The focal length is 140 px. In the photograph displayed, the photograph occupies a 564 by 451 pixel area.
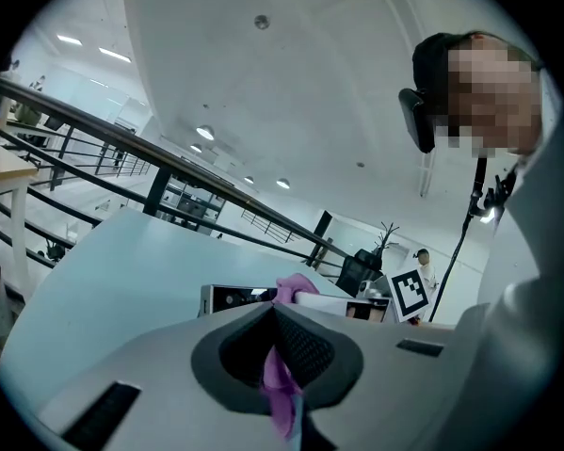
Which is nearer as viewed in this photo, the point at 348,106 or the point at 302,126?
the point at 348,106

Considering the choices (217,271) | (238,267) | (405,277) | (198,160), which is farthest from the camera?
(198,160)

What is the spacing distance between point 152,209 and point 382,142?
378.1 cm

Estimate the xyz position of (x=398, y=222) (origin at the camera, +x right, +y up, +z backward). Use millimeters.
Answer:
(3237, 91, -3324)

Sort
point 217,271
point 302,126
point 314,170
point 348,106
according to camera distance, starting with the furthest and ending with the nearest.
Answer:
1. point 314,170
2. point 302,126
3. point 348,106
4. point 217,271

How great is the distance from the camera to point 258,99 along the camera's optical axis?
8.659 feet

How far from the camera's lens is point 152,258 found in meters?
0.256

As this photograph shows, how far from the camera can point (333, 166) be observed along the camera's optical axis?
148.75 inches

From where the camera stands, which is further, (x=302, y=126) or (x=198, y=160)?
(x=198, y=160)

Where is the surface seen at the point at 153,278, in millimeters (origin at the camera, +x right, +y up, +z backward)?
(-255, -104, -210)

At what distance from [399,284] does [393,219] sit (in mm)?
4467

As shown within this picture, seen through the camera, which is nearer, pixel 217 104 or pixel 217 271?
pixel 217 271

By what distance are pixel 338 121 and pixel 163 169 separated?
10.952ft

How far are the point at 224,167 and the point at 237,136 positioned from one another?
78.02 inches

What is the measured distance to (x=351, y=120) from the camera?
2368mm

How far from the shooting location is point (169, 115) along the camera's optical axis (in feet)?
9.992

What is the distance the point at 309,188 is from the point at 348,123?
290.9 centimetres

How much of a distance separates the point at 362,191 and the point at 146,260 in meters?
4.840

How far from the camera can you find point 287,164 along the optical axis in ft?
15.285

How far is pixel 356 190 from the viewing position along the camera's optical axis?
13.547 feet

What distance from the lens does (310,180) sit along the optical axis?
15.828ft

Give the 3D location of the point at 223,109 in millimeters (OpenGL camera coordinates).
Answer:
(-1566, 3201, -3087)

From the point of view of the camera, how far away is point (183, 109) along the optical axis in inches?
116.10
